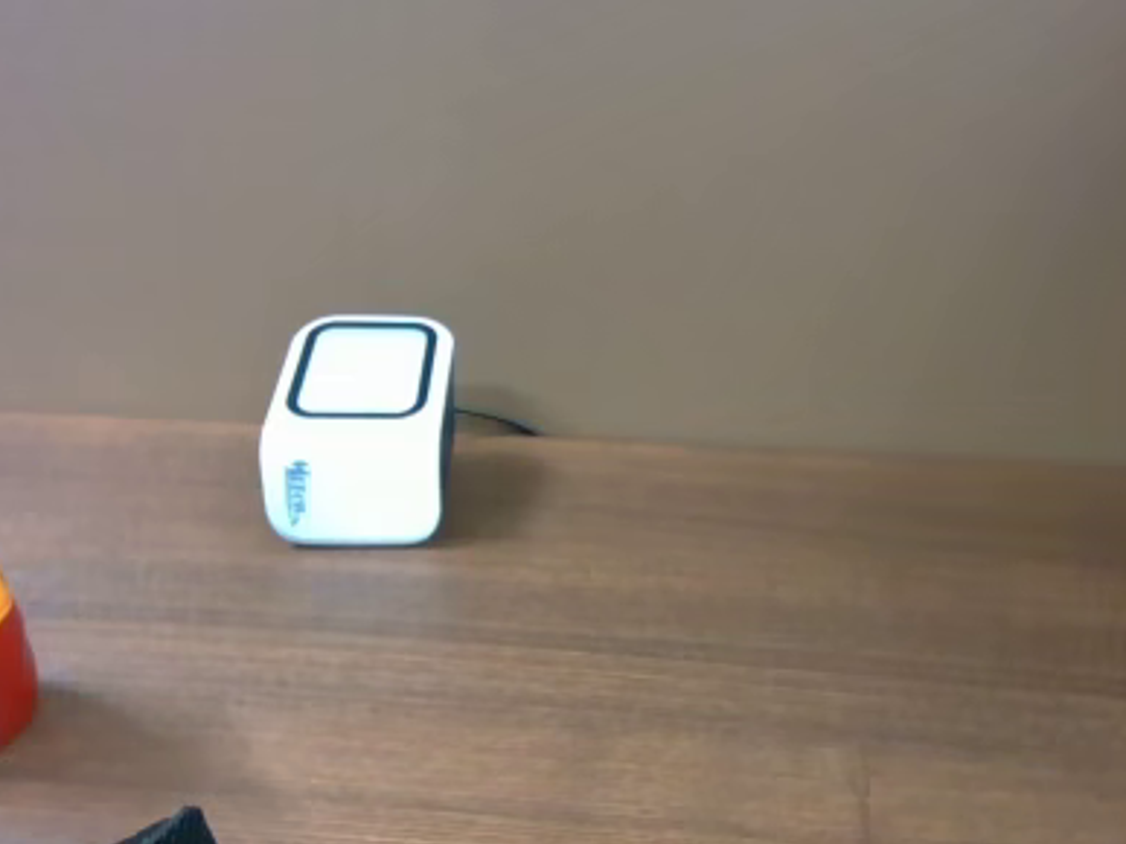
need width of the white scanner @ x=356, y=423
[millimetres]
Looks like 93 mm.

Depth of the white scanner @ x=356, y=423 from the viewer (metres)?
The camera is 0.480 m from the white scanner @ x=356, y=423.

